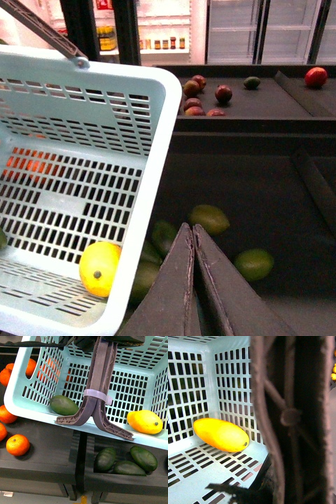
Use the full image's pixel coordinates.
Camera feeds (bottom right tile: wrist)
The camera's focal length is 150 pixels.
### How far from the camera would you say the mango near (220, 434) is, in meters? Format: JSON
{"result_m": 0.278}

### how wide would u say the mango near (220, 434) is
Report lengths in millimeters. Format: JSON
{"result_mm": 56}

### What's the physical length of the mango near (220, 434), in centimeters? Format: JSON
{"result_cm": 11.8}

